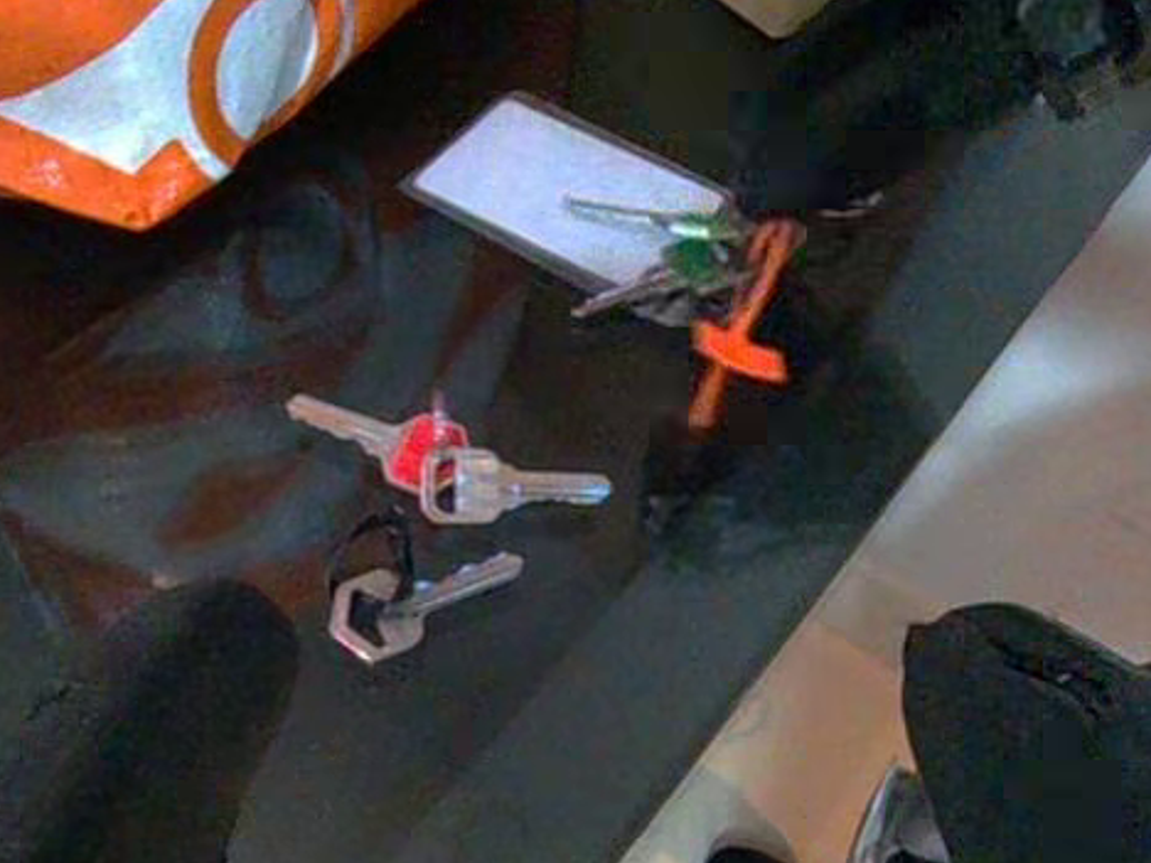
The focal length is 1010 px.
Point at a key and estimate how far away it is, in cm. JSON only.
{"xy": [468, 488], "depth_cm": 24.9}
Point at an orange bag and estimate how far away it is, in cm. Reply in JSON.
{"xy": [89, 94], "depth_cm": 24.8}
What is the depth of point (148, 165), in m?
0.270
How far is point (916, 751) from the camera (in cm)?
10.0
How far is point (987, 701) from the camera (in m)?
0.087
